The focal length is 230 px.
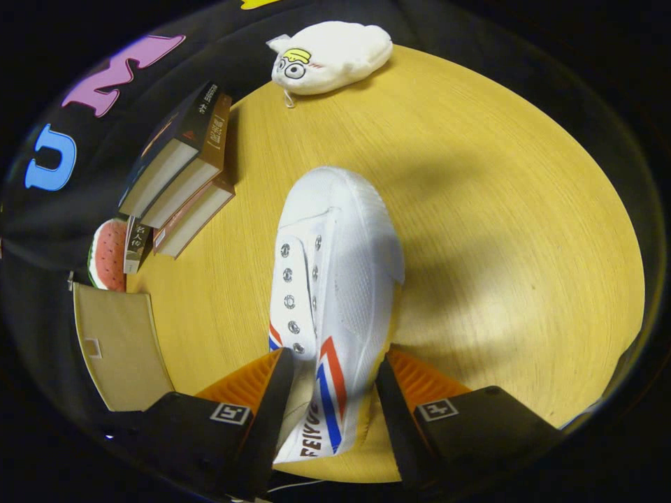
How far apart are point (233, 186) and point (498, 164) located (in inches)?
12.23

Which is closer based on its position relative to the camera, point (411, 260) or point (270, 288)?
point (411, 260)

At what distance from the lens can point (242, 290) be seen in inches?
9.01

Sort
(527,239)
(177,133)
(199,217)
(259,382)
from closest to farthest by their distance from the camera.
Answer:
(259,382) → (527,239) → (177,133) → (199,217)

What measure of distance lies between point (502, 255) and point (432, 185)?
0.267 ft

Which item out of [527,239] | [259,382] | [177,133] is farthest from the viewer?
[177,133]

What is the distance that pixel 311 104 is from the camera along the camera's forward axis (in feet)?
0.865

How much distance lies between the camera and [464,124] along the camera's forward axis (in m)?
0.158

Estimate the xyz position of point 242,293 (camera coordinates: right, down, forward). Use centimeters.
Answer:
(-9.9, 5.1, 22.8)

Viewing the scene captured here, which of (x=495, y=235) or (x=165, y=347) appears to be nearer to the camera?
(x=495, y=235)

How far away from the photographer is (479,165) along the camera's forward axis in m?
0.146

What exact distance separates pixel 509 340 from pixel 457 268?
72 mm

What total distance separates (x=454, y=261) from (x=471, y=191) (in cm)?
6.4

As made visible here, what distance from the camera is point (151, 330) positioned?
1.028 feet

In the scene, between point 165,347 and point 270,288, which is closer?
point 270,288

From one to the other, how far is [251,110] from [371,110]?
0.923 feet

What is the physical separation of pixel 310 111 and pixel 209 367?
424 millimetres

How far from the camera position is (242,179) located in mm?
280

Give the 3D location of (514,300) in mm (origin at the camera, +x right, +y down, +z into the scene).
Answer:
(120, 36, 116)

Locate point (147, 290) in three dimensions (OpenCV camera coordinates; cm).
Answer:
(-41.9, 9.3, 37.6)

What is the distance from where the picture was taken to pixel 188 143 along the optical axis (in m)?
0.177

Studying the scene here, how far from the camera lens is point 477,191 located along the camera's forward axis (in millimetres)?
144

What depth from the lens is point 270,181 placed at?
0.252 metres
